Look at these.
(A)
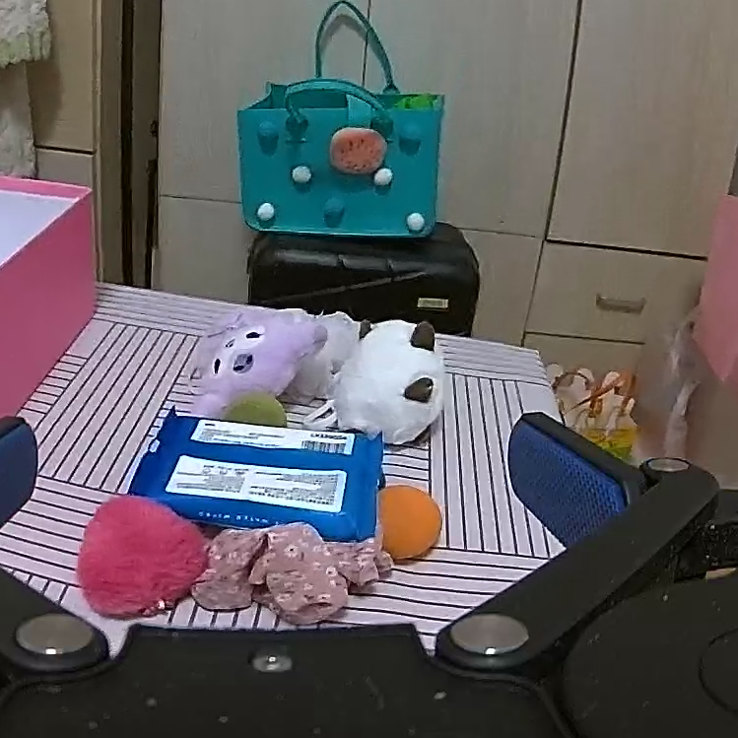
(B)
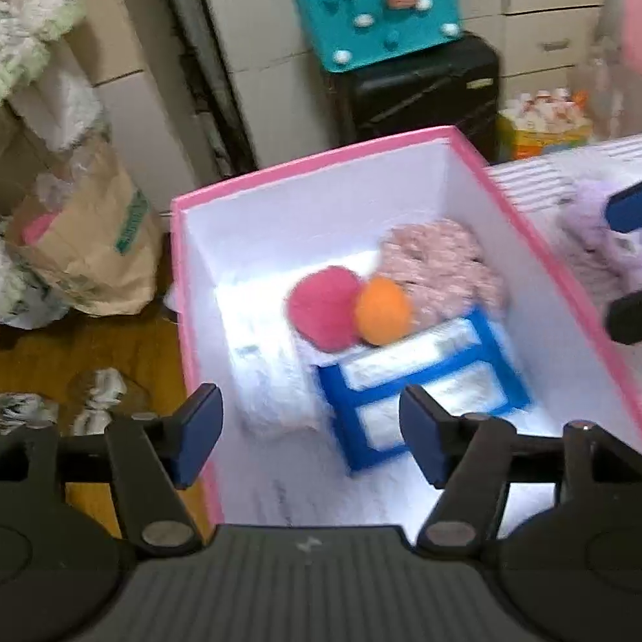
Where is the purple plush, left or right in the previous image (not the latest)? Left.
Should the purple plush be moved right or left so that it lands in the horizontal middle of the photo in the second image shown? Left.
